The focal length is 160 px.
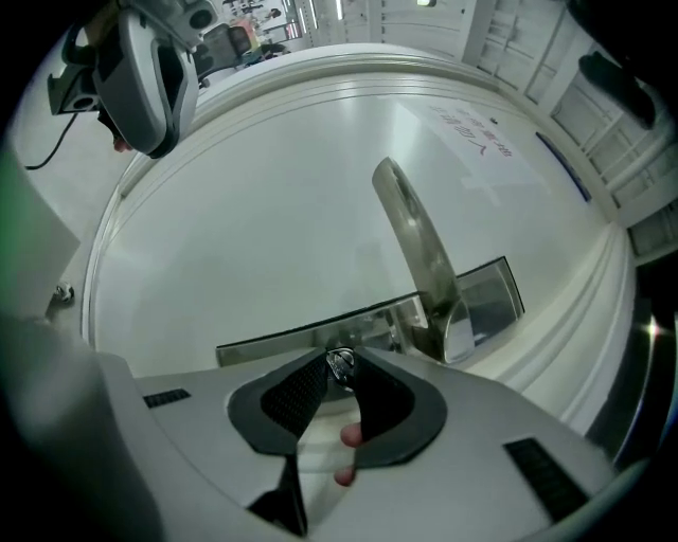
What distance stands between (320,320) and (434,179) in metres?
0.215

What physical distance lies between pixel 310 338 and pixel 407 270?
0.108m

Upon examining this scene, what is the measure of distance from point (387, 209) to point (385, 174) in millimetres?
24

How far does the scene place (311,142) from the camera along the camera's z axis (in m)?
0.211

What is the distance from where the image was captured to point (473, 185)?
0.545ft

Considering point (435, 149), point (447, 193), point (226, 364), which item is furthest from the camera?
point (435, 149)

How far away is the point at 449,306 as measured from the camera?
71 mm

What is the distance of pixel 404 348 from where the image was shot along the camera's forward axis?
120 millimetres

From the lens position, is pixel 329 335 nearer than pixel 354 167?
Yes

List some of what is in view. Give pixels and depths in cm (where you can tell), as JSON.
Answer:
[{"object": "lever handle", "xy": [408, 234], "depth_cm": 9.0}, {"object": "lock plate", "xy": [308, 331], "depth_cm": 13.5}, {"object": "key", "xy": [339, 363]}, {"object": "white door", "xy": [245, 192], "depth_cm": 19.5}]

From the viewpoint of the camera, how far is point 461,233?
15.0 cm

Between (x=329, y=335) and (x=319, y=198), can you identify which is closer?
(x=329, y=335)

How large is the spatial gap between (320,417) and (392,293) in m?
0.128

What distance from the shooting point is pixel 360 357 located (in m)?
0.099

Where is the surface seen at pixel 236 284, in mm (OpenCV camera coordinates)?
(-114, 16, 158)

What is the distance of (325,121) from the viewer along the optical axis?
229 mm

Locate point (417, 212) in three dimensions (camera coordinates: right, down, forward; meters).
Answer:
(0.045, -0.034, 0.086)

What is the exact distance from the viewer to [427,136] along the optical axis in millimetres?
199
